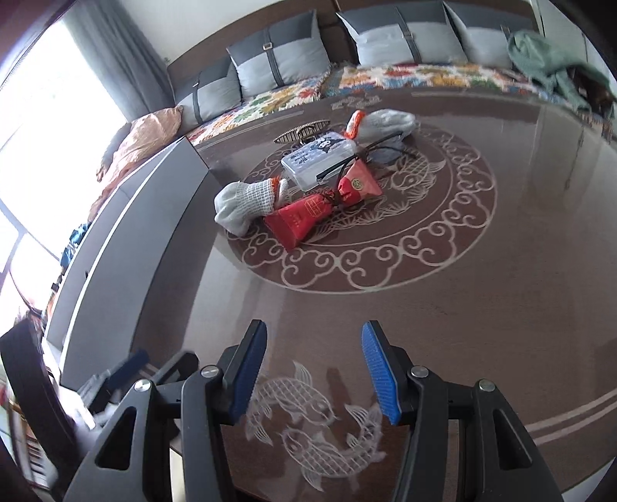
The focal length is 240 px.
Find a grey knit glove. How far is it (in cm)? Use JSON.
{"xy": [246, 203], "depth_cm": 26.4}
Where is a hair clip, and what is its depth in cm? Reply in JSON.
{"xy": [304, 129], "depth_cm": 35.0}
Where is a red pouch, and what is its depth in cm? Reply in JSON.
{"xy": [304, 217], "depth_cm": 23.5}
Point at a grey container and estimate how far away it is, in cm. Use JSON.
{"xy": [127, 232], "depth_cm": 27.5}
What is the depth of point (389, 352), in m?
0.089
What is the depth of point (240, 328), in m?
0.216
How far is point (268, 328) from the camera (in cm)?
20.7
